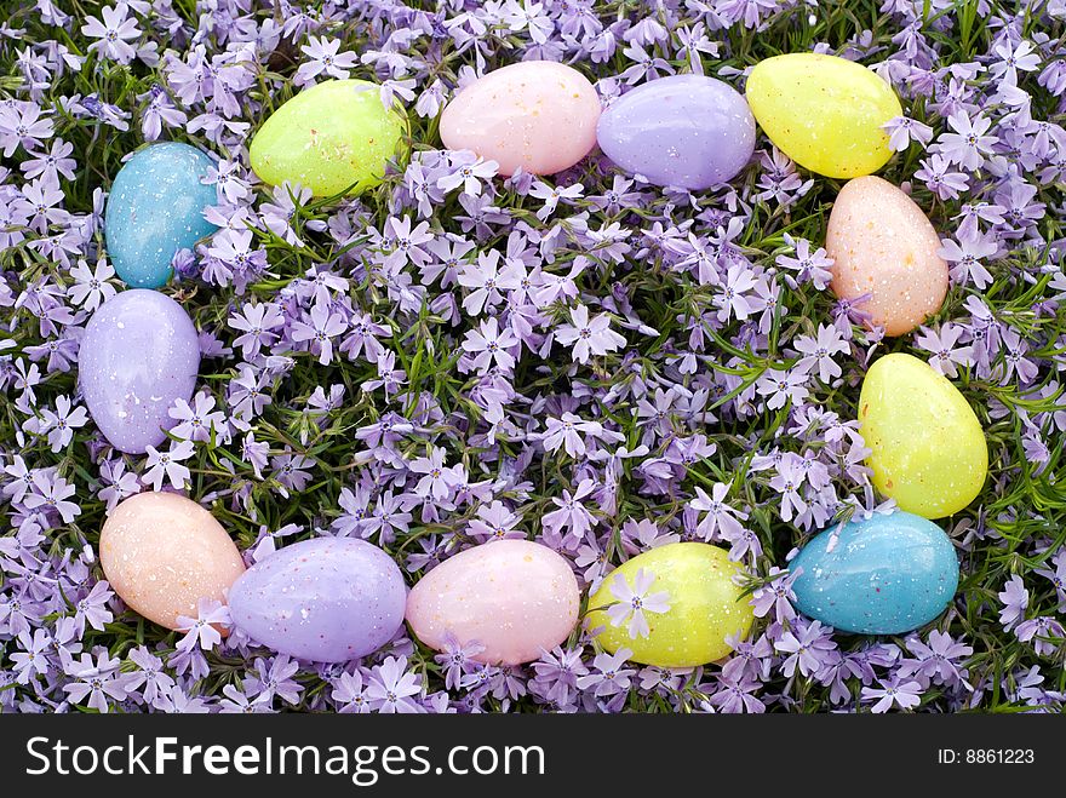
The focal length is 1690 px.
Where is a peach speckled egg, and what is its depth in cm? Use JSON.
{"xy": [497, 601], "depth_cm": 56.4}
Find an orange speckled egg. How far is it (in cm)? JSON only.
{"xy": [886, 254], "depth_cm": 58.9}
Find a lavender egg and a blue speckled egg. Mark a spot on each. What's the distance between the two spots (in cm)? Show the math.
Lavender egg: at (321, 600), depth ≈ 55.9 cm
Blue speckled egg: at (877, 574), depth ≈ 56.7 cm
Offset across the image ≈ 18.6 cm
Depth offset = 56.7 − 55.9 = 0.8 cm
Total distance = √(offset across the image² + depth offset²) = √(18.6² + 0.8²) = 18.6 cm
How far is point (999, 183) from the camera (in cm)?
61.4
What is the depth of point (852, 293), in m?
0.593
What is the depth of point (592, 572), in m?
0.584
